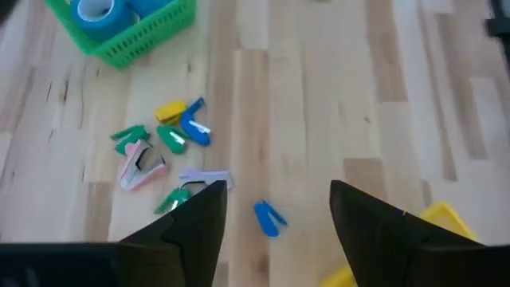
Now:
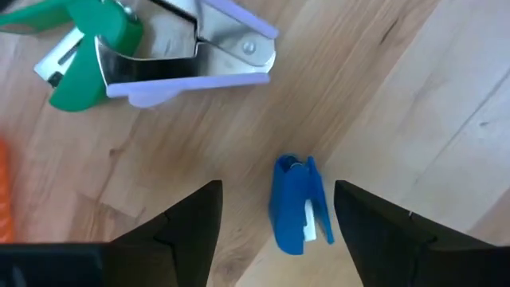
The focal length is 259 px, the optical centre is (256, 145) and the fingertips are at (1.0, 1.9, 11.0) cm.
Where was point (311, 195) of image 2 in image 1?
[268, 210]
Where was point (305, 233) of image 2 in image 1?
[275, 225]
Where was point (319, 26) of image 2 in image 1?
[239, 162]
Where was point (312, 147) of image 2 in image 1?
[262, 196]
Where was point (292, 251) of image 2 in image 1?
[275, 234]
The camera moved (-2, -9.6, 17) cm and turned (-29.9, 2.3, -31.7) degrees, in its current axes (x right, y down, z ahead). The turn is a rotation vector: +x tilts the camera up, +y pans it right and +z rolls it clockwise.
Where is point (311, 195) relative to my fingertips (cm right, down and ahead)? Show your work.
In image 1: (268, 210)
Lens distortion: small
Corrected for the turn = (268, 210) rotated by (29.9, -2.3, 31.7) degrees = (259, 72)
Parallax in y = 72 - 195 = -123 px
Pixels from centre = 72 - 145 = -73 px
Depth = (focal length * move down - pixels from centre * move ahead) / parallax = (259 * (-9.6) - (-73) * 17) / (-123) = (-2486.4 - (-1241)) / (-123) = -1245.4 / (-123) = 10.1 cm
Right of the camera = (x - centre x) * depth / focal length = (311 - 256) * 10.1 / 259 = 2.1 cm
Down from the camera = (y - centre y) * depth / focal length = (195 - 145) * 10.1 / 259 = 1.9 cm
Offset = (right, down, depth) - fingertips = (2.1, 1.9, 10.1) - (1.0, 1.9, 11.0) = (1.1, 0.0, -0.9) cm
Between the fingers? yes
